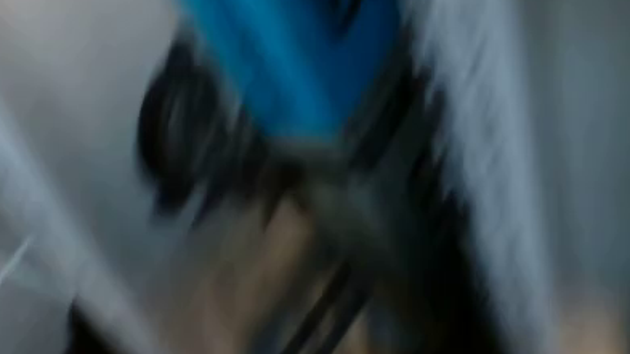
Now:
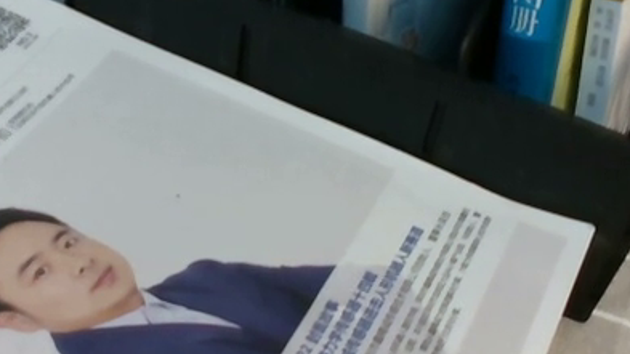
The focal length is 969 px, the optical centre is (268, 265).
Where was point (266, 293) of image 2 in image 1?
out of view
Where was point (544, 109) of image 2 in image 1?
out of view
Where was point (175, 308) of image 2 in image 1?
out of view
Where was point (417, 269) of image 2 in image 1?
out of view
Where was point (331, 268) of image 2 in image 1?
out of view
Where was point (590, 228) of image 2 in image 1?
out of view
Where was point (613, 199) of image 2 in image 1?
out of view
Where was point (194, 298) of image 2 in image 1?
out of view
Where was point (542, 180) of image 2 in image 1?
out of view
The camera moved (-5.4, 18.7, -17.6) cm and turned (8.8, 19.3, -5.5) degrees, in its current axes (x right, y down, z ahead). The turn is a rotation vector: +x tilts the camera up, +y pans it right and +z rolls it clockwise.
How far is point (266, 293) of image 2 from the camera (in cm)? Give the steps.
Same point in image 1: out of view, so can't triangulate
Estimated depth ≈ 33.1 cm
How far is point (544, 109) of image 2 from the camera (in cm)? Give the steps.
Same point in image 1: out of view, so can't triangulate
Estimated depth ≈ 33.9 cm
